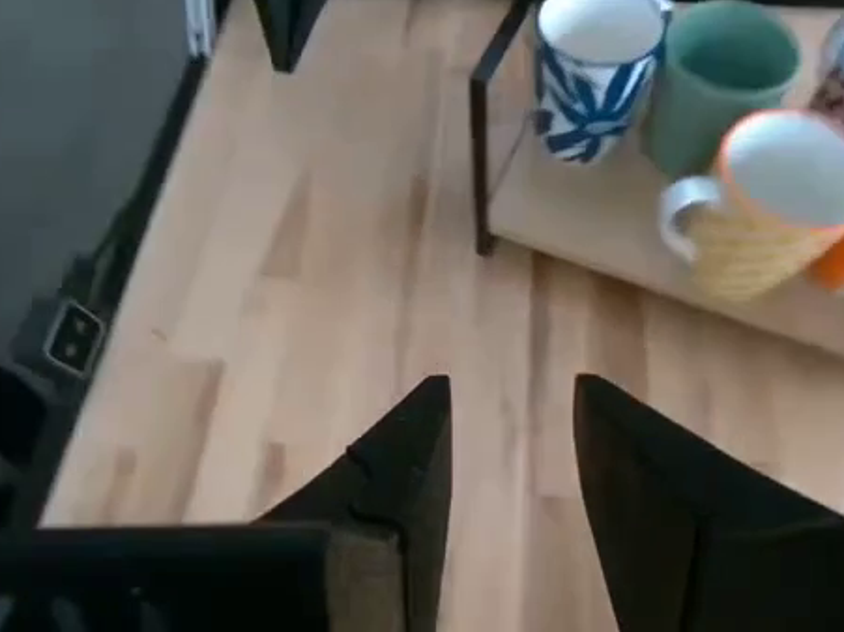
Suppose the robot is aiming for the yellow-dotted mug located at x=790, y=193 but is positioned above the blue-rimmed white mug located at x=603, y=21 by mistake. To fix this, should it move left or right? Right.
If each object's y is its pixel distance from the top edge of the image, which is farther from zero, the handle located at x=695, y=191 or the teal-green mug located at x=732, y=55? The handle.
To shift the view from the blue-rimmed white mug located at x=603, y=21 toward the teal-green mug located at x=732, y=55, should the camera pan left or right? Right.
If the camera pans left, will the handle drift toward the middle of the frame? No.
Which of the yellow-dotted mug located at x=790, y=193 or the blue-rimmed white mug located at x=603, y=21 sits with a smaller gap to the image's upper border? The blue-rimmed white mug.
